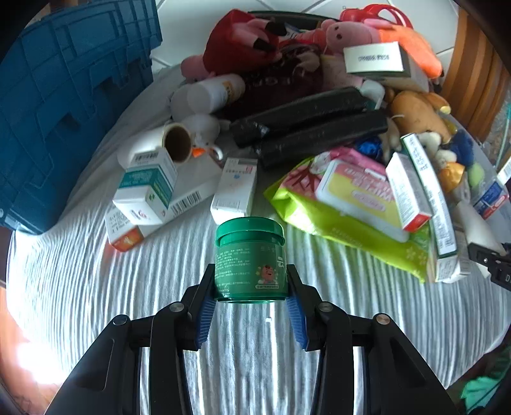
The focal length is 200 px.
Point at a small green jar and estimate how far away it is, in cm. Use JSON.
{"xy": [251, 257], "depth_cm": 9.4}
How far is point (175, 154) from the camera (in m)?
0.192
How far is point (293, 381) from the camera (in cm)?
11.1
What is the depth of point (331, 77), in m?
0.216
